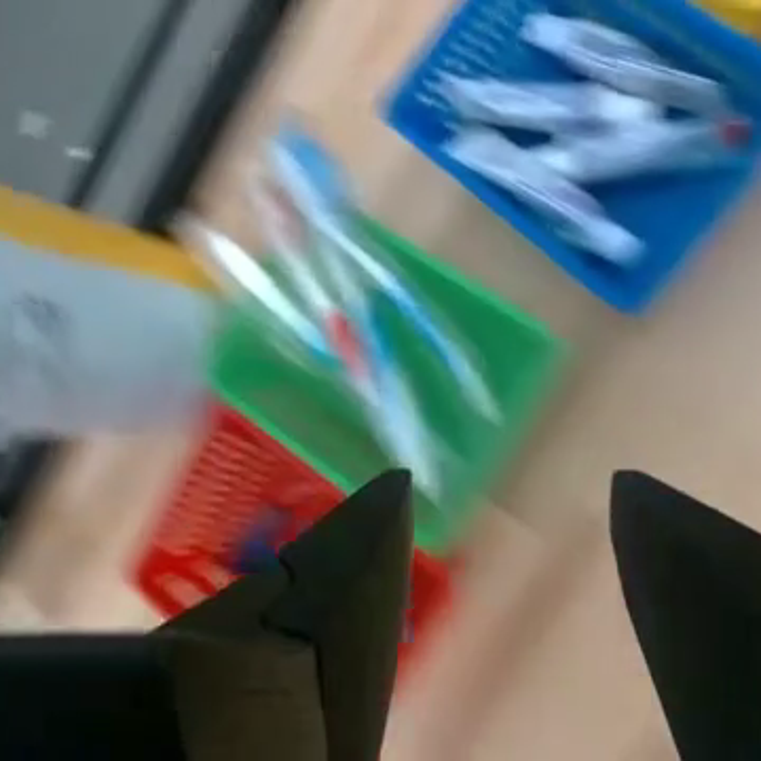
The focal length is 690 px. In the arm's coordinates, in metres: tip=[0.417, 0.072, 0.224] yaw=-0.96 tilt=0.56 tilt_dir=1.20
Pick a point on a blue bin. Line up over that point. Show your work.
Blue bin: at (605, 127)
Going straight down, the gripper lands at: (637, 477)
Offset right in the image ≈ -0.006 m
Offset up in the image ≈ 0.159 m
Image right, in the arm's axes = (cos(yaw), sin(yaw)) = (cos(-0.96), sin(-0.96)) = (0.574, -0.819)
Image up, in the arm's axes = (-sin(yaw), cos(yaw)) = (0.819, 0.574)
Move = offset right × image right + offset up × image up = -0.006 × (0.574, -0.819) + 0.159 × (0.819, 0.574) = (0.127, 0.096) m
New position = tip + move = (0.417, 0.072) + (0.127, 0.096) = (0.544, 0.168) m
Distance to move = √(0.127² + 0.096²) = 0.159 m
Lined up already (within 0.02 m)? 0.159 ≥ 0.02, so no
